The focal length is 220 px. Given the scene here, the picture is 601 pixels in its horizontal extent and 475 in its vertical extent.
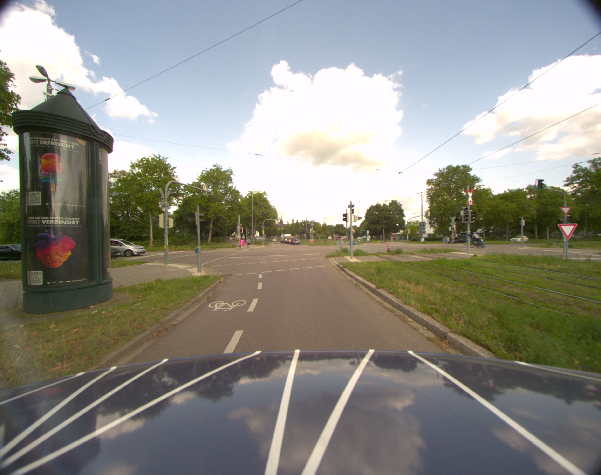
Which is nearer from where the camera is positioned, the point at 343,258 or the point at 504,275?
the point at 504,275

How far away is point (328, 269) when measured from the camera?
36.3ft

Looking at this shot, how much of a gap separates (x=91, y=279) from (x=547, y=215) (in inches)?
4005

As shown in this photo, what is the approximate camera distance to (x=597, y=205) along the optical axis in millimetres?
34665

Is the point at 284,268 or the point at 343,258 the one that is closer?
the point at 284,268

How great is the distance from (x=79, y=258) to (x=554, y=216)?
335ft

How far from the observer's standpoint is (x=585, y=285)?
7091 millimetres

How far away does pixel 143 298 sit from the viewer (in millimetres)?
6180

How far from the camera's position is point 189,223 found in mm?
44081

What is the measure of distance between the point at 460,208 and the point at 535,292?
53.3 metres

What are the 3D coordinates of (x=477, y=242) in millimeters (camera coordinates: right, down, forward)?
(19966, 588, 25045)

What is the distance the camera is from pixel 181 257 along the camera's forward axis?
1938 centimetres

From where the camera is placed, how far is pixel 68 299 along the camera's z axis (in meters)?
4.83

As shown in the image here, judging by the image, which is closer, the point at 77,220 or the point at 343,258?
the point at 77,220

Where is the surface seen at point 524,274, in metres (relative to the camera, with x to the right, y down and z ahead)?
(8.94, 1.50, 8.89)

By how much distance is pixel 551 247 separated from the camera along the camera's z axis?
23828 mm

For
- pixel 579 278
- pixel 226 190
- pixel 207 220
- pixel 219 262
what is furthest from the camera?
pixel 207 220

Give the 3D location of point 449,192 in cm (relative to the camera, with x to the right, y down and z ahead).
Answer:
(3604, -1077, 5372)

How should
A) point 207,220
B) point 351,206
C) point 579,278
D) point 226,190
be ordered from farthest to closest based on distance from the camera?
point 207,220 > point 226,190 > point 351,206 > point 579,278

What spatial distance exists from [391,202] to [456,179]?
19.7m

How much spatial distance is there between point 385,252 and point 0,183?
2568 cm

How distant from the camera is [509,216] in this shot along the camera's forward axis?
54755 mm

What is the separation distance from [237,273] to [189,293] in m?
4.23
